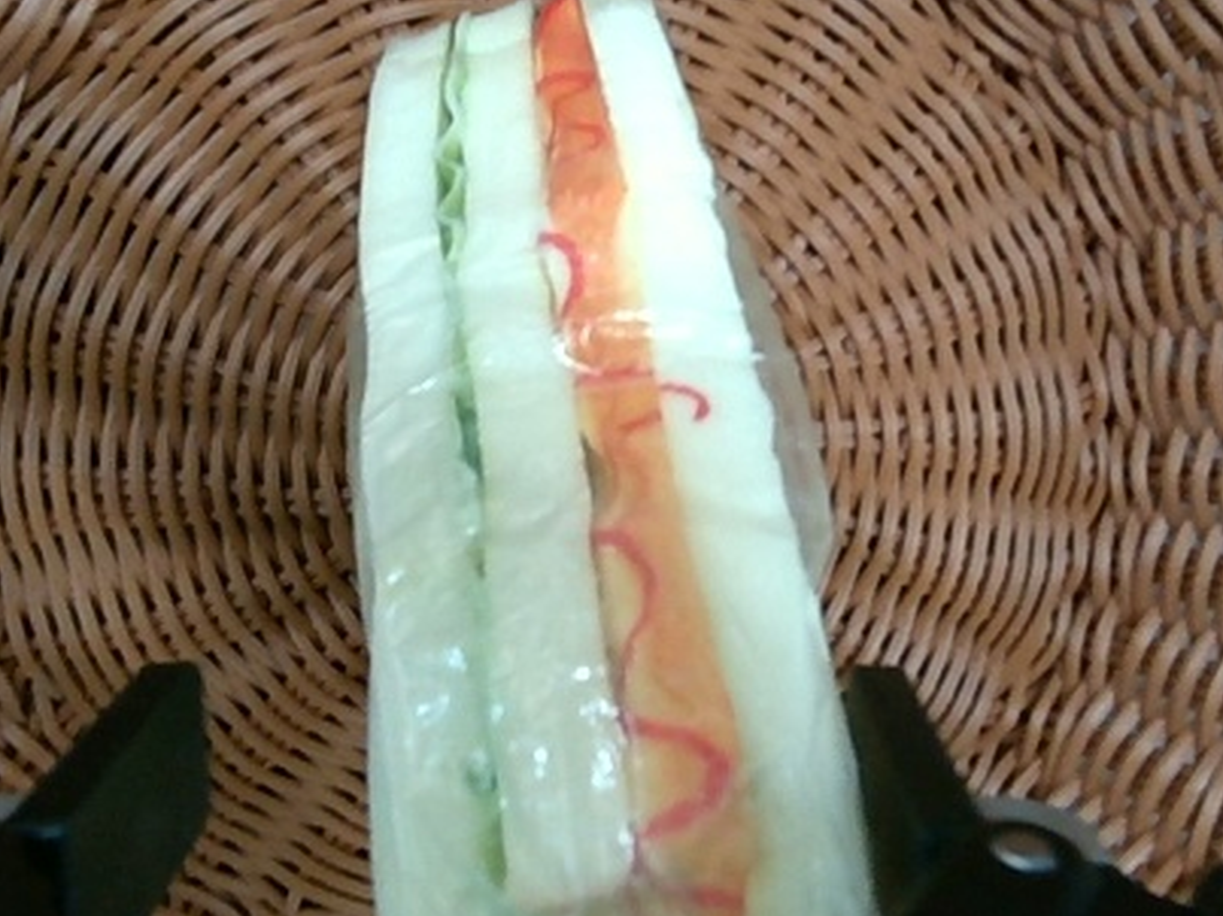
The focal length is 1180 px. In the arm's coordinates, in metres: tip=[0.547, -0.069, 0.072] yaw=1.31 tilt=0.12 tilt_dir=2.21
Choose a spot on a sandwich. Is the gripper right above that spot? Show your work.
Sandwich: pixel (584, 577)
Spot straight below the gripper: (534, 695)
Gap right in the image: about 0.005 m
Gap up in the image: about 0.026 m
Image right, in the arm's axes = (cos(yaw), sin(yaw)) = (cos(1.31), sin(1.31)) = (0.258, 0.966)
Image up, in the arm's axes = (-sin(yaw), cos(yaw)) = (-0.966, 0.258)
Move = gap right * image right + gap up * image up = 0.005 * (0.258, 0.966) + 0.026 * (-0.966, 0.258) = (-0.024, 0.012) m
New position = tip + move = (0.547, -0.069) + (-0.024, 0.012) = (0.523, -0.057) m
Distance to move = sqrt((-0.024)^2 + 0.012^2) = 0.027 m
Lined up (within 0.02 m)? 0.027 >= 0.02, so no
